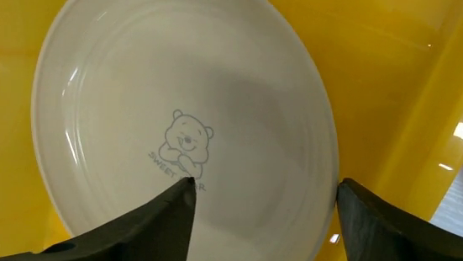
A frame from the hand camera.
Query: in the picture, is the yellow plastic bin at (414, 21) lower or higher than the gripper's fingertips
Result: higher
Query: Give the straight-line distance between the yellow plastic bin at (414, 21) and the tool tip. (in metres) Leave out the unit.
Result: 0.11
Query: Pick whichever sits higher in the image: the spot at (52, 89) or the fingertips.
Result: the spot at (52, 89)
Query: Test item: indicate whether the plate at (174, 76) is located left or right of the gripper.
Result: left
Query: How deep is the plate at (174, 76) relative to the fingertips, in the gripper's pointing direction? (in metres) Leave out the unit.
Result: 0.07
